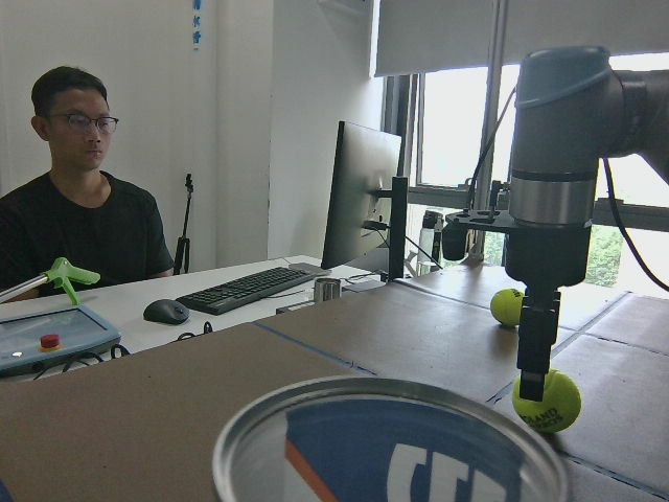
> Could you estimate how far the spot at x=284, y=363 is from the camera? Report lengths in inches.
25.7 inches
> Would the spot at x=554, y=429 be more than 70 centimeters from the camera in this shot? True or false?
False
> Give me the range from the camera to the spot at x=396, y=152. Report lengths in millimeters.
1400 millimeters
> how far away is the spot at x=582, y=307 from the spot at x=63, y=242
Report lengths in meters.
1.267 meters
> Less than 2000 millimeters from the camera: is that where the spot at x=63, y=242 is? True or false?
True
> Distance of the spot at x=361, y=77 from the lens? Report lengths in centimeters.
274.8 centimeters
